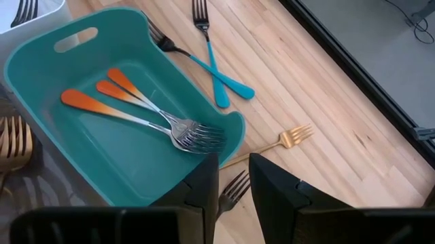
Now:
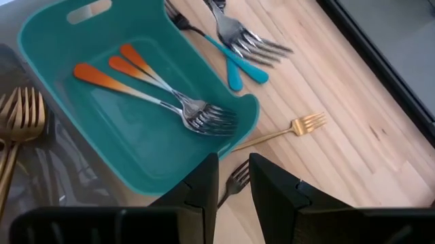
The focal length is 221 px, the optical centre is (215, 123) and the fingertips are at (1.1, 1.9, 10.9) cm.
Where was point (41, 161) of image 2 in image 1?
[28, 190]
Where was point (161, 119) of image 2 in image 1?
[150, 140]
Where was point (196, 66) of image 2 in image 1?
[182, 87]
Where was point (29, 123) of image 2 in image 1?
[16, 152]
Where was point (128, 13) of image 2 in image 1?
[114, 39]
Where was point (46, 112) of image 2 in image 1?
[33, 140]
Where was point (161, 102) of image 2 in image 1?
[149, 123]
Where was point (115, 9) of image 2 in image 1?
[102, 36]
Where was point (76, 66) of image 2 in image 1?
[63, 92]
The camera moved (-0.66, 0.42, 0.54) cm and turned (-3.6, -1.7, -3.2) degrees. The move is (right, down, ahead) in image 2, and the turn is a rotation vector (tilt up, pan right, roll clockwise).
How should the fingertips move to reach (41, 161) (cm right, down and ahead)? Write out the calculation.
Same point in image 1: (28, 190)
Lens distortion: small
Without the rotation = (28, 190) rotated by (3.6, 1.7, 3.2) degrees = (39, 164)
Parallax in y = 164 - 161 = 3 px, too small to triangulate
Depth ~ 22.9 cm
Right of the camera ~ -18.3 cm
Down from the camera ~ 4.0 cm
From the fingertips = (right, down, depth) - fingertips = (-18.3, 4.0, 22.9) - (1.1, 1.9, 10.9) = (-19.4, 2.1, 12.0) cm
Would the fingertips close on that exact spot? no
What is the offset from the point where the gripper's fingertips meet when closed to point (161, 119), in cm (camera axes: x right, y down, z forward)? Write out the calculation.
Same point in image 1: (150, 140)
Lens distortion: small
Without the rotation = (150, 140) rotated by (3.6, 1.7, 3.2) degrees = (157, 123)
Parallax in x = 157 - 161 = -4 px, too small to triangulate
Depth ~ 26.9 cm
Right of the camera = (x - centre x) * depth / focal length = (161 - 215) * 26.9 / 221 = -6.6 cm
Down from the camera = (y - centre y) * depth / focal length = (119 - 123) * 26.9 / 221 = -0.5 cm
From the fingertips = (right, down, depth) - fingertips = (-6.6, -0.5, 26.9) - (1.1, 1.9, 10.9) = (-7.7, -2.4, 16.0) cm
Would the fingertips close on that exact spot? no
